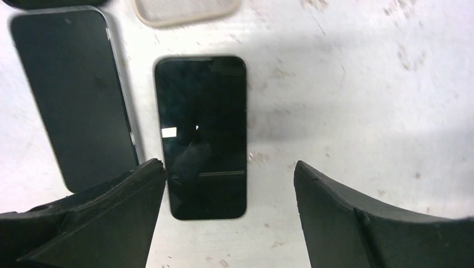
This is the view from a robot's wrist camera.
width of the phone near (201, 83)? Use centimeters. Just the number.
7.1
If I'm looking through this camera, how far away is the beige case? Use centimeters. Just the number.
17.9
